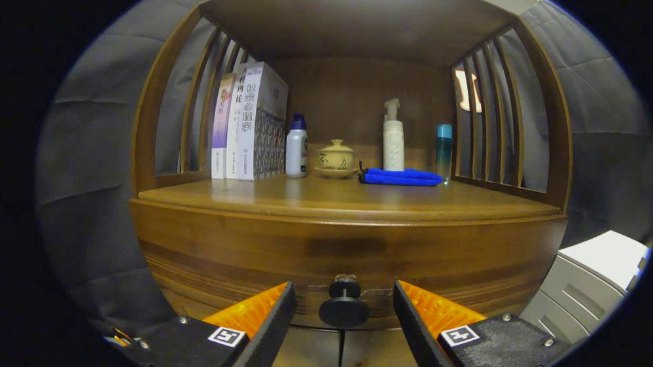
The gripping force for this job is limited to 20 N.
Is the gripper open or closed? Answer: The gripper is open, with a gap between its two fingers.
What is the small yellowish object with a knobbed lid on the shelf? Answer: It is a small lidded bowl or teacup with dark markings on it.
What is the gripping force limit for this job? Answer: 20 N
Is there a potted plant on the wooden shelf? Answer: No, there is no potted plant on the shelf.
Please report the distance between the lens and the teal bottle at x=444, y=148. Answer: ~39.1 cm
